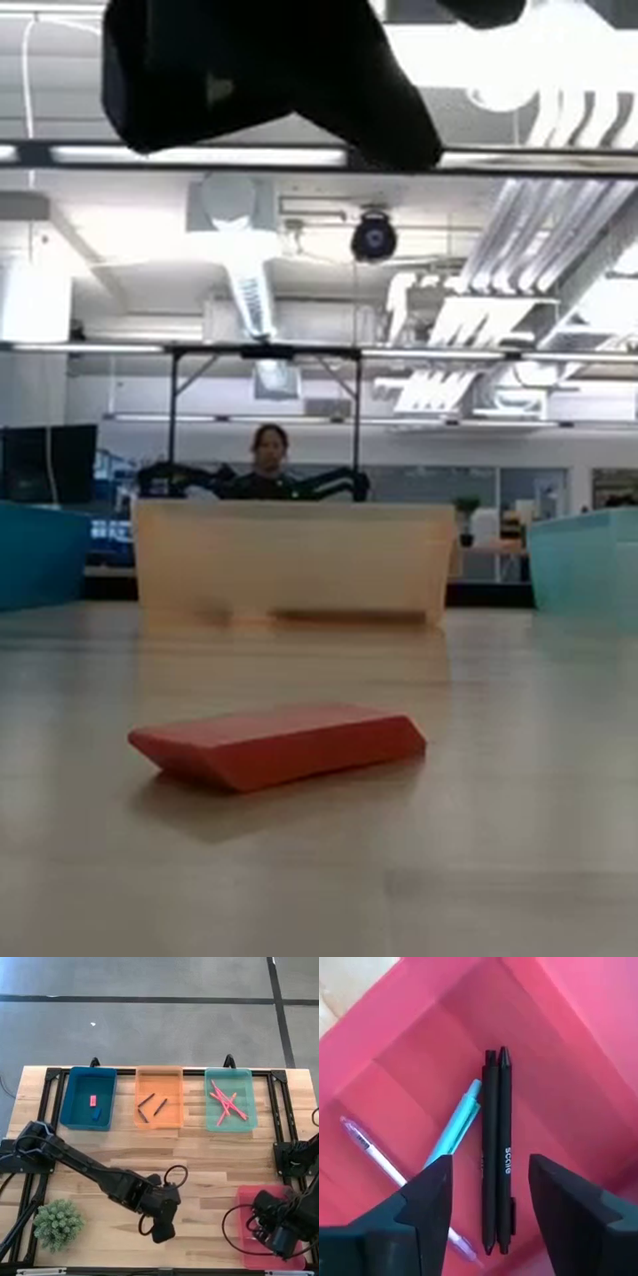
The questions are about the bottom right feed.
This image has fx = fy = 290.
gripper to the red-pink bin located at 581,1068: go left or go right? Right.
Estimate how much forward motion is left before the fingertips draw even with the red-pink bin located at 581,1068. Give it in m. ~0.089m.
In the gripper's own coordinates, how far up or down is the red-pink bin located at 581,1068 from its approach axis, in m? Up 0.020m.
